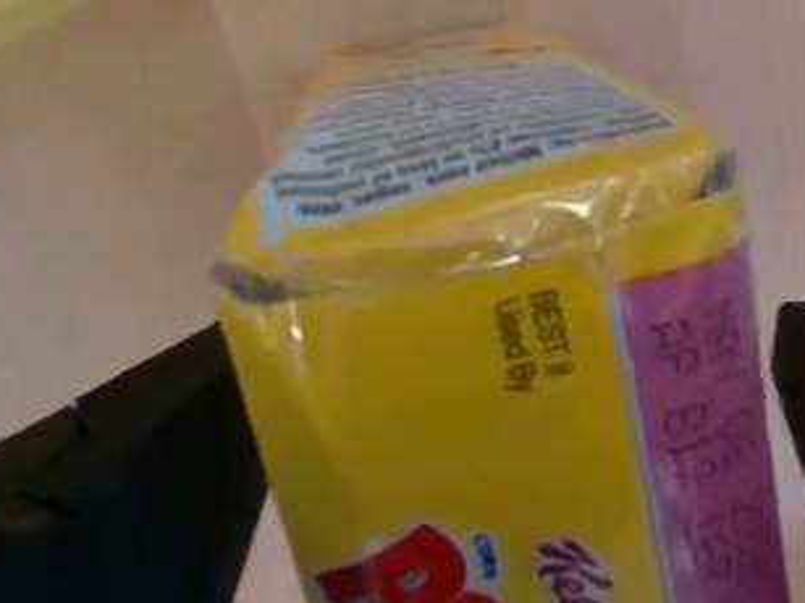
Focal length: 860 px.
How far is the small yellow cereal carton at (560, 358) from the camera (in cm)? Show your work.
Actual span ≈ 4.1 cm
Endpoints: (244, 396), (757, 335)
Span in the image = √((757 − 244)² + (396 − 335)²) = 517 px
Depth = focal length × actual span / span in the image = 860 × 4.1 / 517 = 6.8 cm
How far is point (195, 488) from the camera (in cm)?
7.6
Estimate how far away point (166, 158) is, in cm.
18.1
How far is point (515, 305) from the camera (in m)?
0.063
